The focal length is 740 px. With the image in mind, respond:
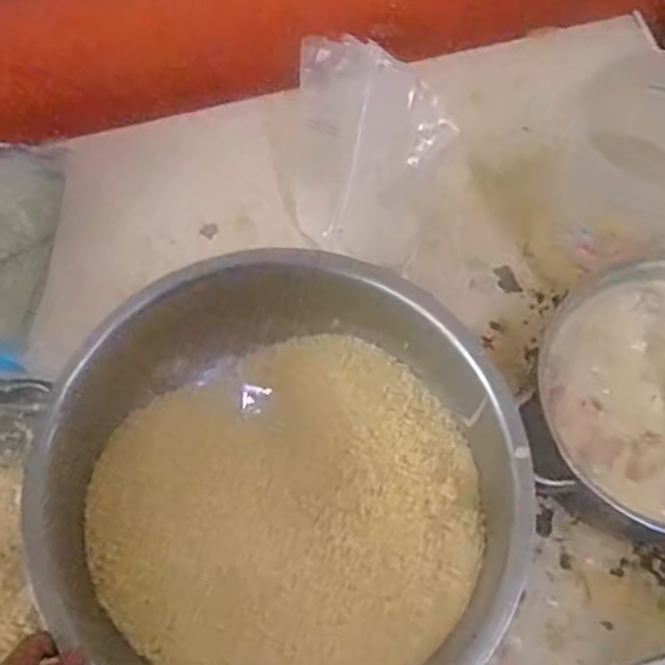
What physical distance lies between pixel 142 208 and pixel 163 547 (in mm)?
373

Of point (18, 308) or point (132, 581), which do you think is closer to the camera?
point (132, 581)

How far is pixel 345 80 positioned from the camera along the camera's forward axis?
63.1 centimetres

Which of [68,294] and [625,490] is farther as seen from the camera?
[68,294]

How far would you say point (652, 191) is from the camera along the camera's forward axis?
2.075ft

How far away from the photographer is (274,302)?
2.334 ft

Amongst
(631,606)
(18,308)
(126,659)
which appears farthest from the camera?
(18,308)

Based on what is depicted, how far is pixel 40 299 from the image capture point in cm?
77.7

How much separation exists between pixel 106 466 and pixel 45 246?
269mm

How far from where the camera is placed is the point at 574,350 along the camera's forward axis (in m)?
0.64

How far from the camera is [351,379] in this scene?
69.5 centimetres

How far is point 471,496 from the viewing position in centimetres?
63.0

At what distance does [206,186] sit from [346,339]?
0.26m

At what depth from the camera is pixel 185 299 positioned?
70.4 centimetres

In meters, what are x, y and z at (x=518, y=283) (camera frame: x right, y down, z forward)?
(0.194, -0.051, 0.770)

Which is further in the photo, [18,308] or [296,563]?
[18,308]

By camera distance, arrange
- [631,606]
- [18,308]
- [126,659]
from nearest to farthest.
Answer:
[126,659], [631,606], [18,308]

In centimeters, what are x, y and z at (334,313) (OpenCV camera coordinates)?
(0.2, -1.8, 70.2)

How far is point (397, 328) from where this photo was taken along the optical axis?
2.218 ft

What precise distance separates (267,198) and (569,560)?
0.48 meters

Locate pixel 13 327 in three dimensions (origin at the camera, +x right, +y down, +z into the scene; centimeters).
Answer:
(-32.9, -0.5, 76.3)

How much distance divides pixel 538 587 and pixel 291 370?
0.30 m

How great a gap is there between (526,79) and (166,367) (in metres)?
0.54
